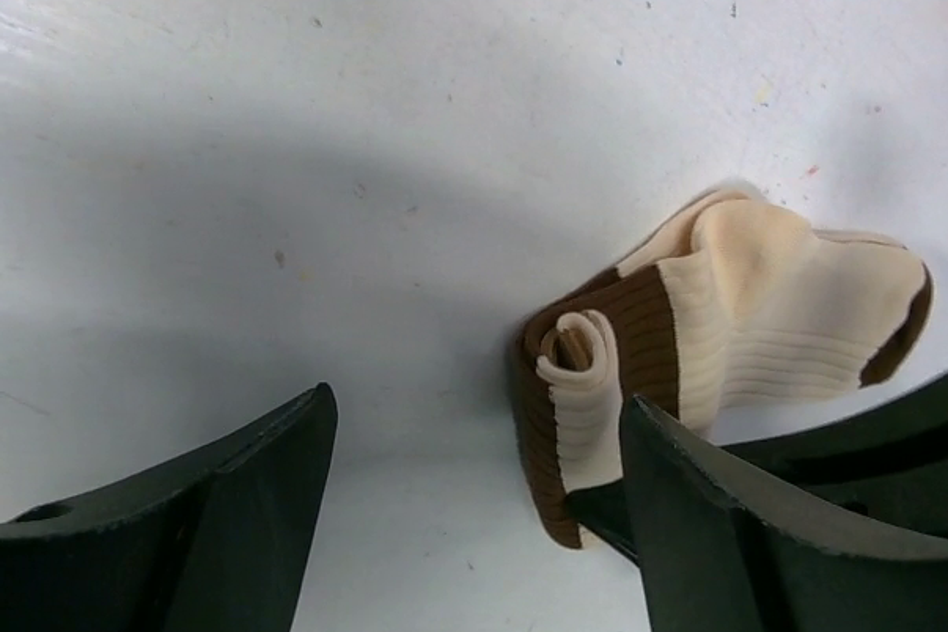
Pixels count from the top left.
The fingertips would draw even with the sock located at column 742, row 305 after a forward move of 7 centimeters.
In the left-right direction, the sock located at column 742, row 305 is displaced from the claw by 9 centimeters right.
